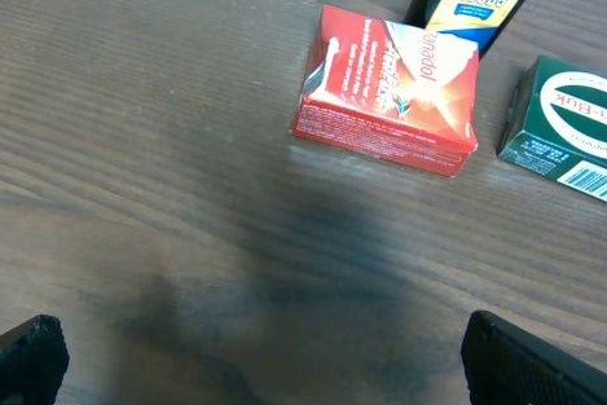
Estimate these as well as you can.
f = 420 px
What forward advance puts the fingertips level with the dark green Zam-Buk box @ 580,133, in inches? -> approx. 5.0 in
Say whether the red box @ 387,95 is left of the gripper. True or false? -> false
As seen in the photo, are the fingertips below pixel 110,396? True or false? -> false
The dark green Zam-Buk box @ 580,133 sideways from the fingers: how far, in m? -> right by 0.162 m
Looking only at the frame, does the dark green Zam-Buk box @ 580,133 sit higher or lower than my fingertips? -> higher
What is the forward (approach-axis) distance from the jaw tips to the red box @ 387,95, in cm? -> approx. 12.8 cm
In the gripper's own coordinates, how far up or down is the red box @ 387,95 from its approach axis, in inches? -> up by 0.9 in
